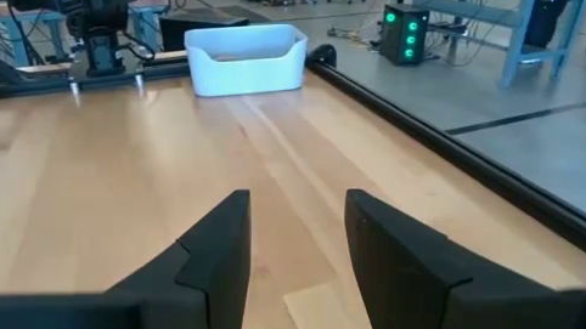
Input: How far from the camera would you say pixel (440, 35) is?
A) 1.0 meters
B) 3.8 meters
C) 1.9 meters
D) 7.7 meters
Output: B
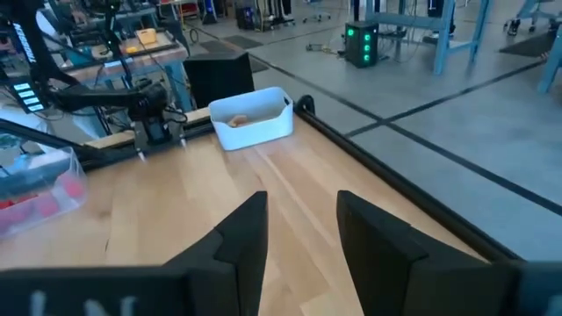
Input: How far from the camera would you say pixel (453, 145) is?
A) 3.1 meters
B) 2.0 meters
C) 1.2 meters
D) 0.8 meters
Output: B
